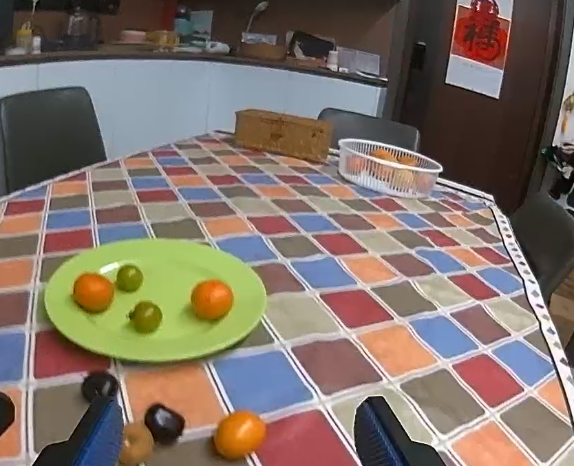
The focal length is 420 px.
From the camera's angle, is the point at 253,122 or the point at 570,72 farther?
the point at 570,72

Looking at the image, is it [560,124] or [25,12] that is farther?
[560,124]

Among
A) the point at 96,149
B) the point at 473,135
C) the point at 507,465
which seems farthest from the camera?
the point at 473,135

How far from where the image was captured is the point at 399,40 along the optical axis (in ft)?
6.841

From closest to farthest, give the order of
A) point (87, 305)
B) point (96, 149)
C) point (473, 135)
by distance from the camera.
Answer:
point (87, 305) < point (96, 149) < point (473, 135)

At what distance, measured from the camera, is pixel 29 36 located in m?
1.331

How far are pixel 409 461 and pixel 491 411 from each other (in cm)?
31.6

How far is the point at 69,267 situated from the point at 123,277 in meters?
0.065

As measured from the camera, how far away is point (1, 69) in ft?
3.172

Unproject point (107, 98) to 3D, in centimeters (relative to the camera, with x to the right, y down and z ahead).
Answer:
(-65.8, -52.4, 144.4)

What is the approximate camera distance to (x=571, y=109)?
1.878m

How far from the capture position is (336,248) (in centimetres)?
60.3

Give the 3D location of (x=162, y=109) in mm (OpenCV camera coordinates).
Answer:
(-545, -569, 1801)

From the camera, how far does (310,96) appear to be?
207.7cm

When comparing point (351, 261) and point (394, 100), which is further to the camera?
point (394, 100)

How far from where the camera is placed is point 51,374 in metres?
0.288

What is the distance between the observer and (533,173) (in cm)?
209.0

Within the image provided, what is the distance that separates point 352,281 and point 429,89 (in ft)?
6.997

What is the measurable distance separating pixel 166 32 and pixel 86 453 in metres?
2.471

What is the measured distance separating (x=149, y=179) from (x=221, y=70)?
157.2 centimetres

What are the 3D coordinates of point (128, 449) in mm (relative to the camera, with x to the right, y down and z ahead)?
(-96, 131, 222)

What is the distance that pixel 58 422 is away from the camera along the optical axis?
24.6 cm

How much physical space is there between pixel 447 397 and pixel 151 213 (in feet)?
1.574
